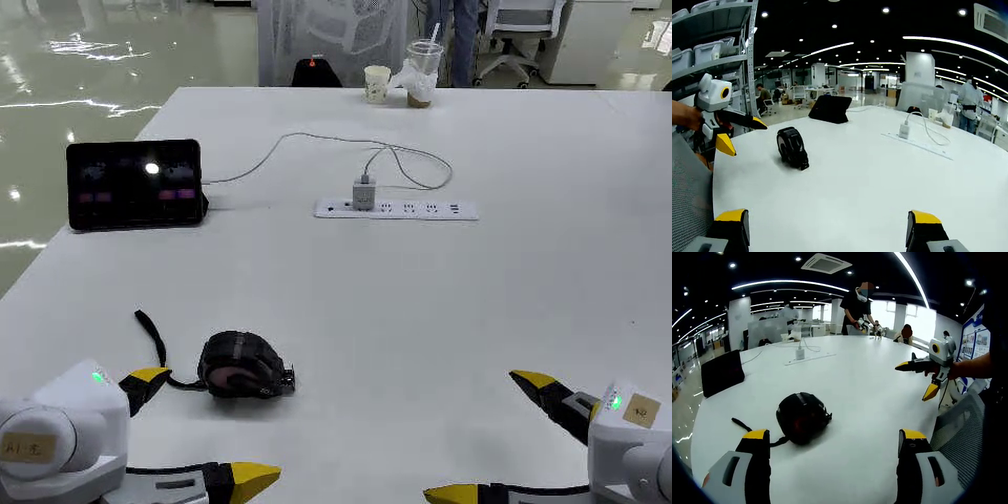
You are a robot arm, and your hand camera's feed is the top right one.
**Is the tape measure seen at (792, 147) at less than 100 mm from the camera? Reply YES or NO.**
NO.

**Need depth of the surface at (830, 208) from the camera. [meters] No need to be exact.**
About 0.20 m.

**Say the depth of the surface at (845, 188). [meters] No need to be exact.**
About 0.25 m.

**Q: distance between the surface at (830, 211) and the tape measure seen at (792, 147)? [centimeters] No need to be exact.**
About 17 cm.

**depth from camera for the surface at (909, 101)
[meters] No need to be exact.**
About 1.21 m.

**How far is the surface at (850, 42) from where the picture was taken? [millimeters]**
About 4525 mm.

